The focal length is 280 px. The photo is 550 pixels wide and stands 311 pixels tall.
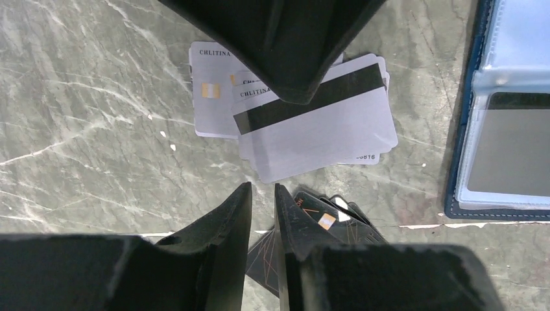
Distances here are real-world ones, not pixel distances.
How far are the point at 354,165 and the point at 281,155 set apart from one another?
0.149ft

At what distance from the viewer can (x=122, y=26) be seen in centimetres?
16.3

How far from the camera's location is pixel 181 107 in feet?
0.577

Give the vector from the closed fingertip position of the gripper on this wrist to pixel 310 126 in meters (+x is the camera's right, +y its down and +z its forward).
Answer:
(0.027, -0.036, 0.016)

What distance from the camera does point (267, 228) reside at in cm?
19.9

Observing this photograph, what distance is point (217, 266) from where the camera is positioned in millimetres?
66

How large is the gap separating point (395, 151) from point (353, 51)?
0.206 ft

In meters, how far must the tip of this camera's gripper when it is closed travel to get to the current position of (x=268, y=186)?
0.038

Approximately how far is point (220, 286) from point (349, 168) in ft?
0.396

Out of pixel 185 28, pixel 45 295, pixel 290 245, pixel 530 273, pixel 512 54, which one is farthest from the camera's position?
pixel 530 273

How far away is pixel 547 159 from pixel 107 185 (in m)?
0.275

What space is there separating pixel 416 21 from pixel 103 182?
22.8 centimetres

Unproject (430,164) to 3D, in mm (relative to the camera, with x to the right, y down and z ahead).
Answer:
(92, 5, 164)

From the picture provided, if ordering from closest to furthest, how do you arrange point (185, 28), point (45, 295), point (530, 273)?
point (45, 295) → point (185, 28) → point (530, 273)

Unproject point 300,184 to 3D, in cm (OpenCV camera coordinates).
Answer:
(1.7, 1.8, 18.2)

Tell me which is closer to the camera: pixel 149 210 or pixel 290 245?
pixel 290 245

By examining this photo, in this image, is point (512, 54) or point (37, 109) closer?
point (512, 54)

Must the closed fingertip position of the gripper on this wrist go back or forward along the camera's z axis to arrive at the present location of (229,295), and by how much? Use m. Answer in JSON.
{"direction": "back", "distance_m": 0.065}

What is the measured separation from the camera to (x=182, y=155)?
0.188 metres

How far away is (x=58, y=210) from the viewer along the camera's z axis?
0.225m

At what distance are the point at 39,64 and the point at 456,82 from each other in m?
0.252

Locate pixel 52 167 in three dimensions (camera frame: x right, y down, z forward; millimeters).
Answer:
(-168, 8, 210)

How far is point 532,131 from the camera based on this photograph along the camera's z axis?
14.0 centimetres

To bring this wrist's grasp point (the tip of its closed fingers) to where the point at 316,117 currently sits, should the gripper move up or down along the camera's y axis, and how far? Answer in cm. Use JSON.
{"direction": "up", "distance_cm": 4.0}

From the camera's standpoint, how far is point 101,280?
0.101ft

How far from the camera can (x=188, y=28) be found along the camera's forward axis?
158mm

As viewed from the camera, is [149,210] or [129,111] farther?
[149,210]
